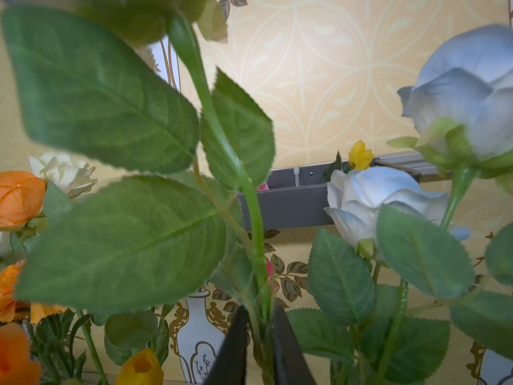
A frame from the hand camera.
**Q: lateral offset of the green stem located at x=401, y=309 from the end effector's fingertips.**
I'd say 3.4 in to the right.

**With respect to the gripper, is the orange-yellow tulip located at x=4, y=199 located on the left or on the right?**
Left!

**Which way to the pale blue-white rose located at x=361, y=191 from the tool tip, left or right?**
From what I can see, right.

**Tell me the up/down offset of the pale blue-white rose located at x=361, y=191 relative to the end effector's line of sight in the wrist image.**
Around 1.1 in up, I think.

**What is the projected distance from the fingertips to the orange-yellow tulip located at x=4, y=199 along the approach direction?**
5.5 in in the pointing direction.

